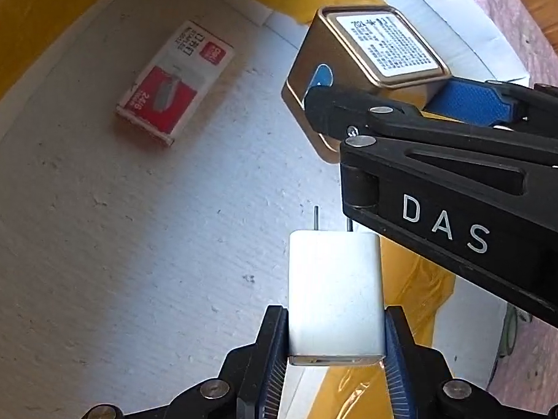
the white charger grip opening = 29 millimetres
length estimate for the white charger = 43 millimetres
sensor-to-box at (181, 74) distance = 182 millimetres
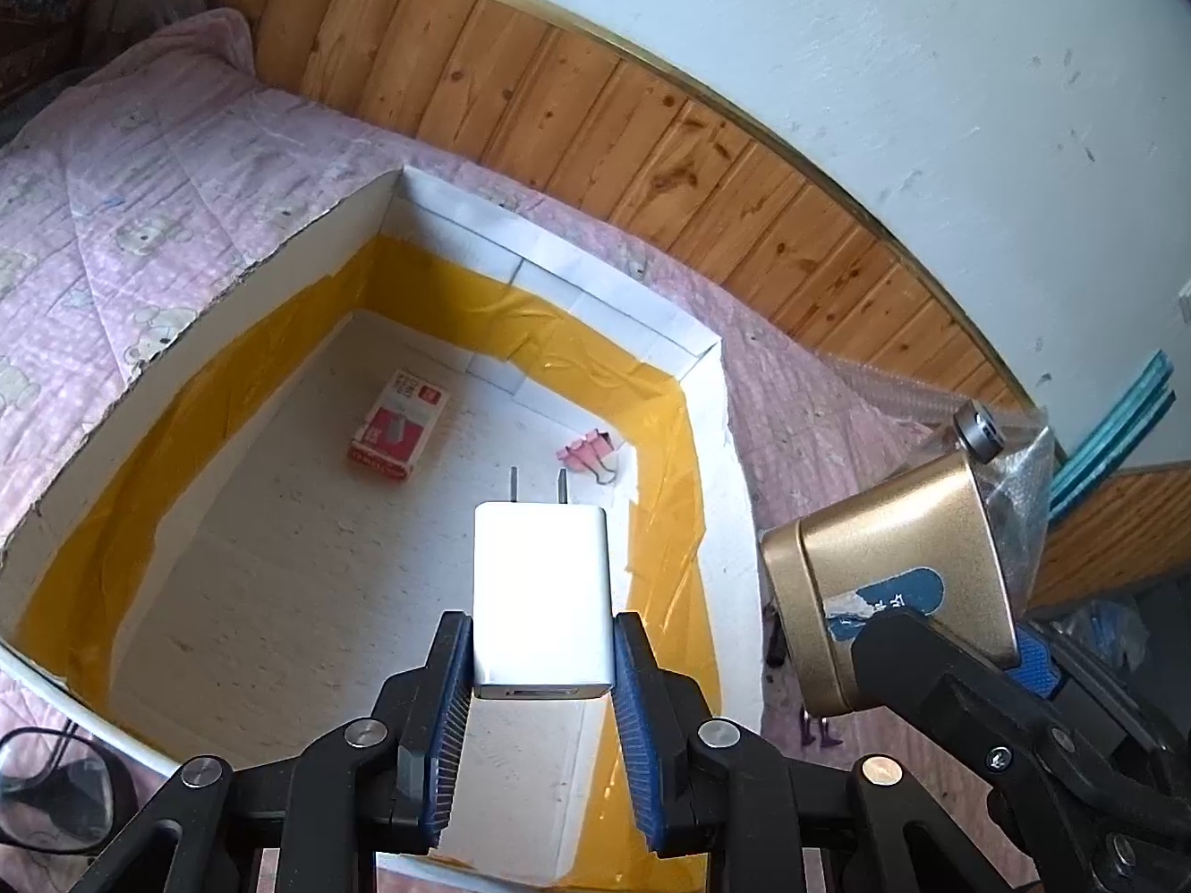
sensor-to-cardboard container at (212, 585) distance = 222 millimetres
